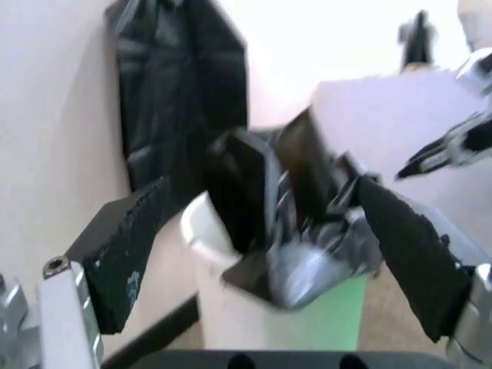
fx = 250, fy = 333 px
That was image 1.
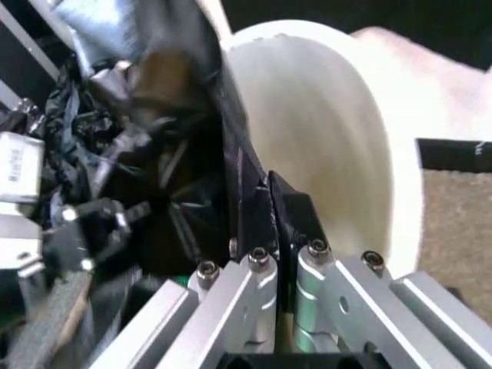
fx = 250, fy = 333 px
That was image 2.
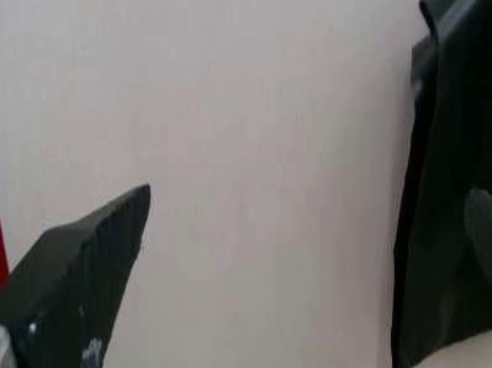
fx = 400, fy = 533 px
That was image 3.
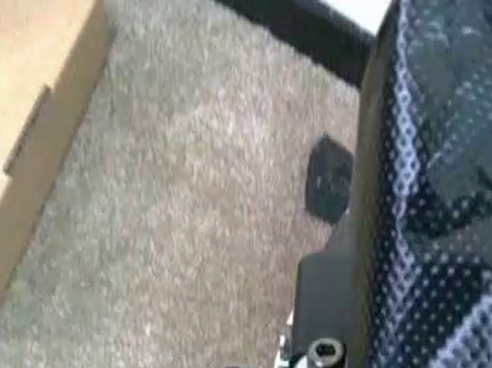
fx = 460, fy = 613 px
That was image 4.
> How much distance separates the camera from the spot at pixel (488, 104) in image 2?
32.8 centimetres
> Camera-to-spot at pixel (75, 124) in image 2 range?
81.9 centimetres
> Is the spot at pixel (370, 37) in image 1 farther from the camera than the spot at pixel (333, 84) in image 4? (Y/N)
Y
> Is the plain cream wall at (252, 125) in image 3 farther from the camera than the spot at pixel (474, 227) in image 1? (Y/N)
N
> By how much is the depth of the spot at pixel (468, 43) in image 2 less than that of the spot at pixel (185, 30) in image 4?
18.0 centimetres
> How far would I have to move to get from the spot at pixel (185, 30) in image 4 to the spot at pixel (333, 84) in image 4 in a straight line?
13.5 centimetres
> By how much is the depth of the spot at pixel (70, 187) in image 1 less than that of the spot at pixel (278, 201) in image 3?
9.7 centimetres
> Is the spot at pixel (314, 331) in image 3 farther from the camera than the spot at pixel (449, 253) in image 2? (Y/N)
Y
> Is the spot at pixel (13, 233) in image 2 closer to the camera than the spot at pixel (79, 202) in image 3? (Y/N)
Y
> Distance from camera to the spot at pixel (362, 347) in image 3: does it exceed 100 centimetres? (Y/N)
N
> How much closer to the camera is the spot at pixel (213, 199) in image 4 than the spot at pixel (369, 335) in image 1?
17.3 centimetres
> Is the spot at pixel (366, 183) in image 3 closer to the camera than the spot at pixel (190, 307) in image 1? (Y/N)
Y
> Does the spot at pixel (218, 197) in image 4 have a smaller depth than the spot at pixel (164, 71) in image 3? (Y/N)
Y
